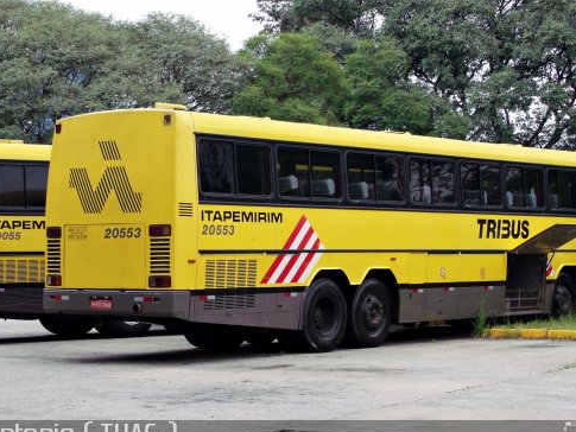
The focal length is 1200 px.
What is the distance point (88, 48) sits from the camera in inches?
1816

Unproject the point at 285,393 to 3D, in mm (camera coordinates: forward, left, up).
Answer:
(11898, 24, -1752)

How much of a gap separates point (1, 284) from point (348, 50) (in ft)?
112

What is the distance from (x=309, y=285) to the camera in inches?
662

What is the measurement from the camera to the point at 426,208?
19017mm

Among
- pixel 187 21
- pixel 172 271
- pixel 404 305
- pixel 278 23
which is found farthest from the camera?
pixel 278 23

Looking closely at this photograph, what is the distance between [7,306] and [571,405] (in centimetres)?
1134

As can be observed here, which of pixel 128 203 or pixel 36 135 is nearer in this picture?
pixel 128 203

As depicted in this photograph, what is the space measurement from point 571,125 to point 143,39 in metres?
18.0

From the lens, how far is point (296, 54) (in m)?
46.5

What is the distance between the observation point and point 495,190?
20472mm

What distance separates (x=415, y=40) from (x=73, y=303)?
1445 inches

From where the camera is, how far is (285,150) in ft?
54.4

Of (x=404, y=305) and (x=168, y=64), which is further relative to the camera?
(x=168, y=64)

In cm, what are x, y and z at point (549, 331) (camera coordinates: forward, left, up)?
(1837, -397, -176)

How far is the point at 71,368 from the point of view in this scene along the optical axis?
1480cm

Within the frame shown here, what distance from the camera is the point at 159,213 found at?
15119 millimetres

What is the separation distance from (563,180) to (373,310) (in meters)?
5.82

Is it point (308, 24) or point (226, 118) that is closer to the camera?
point (226, 118)

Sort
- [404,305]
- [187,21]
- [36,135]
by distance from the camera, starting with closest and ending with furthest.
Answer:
1. [404,305]
2. [36,135]
3. [187,21]

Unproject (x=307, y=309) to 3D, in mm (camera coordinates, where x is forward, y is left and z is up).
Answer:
(16610, -262, -1285)

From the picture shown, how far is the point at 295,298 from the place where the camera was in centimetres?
1648

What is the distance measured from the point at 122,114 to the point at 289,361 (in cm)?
387
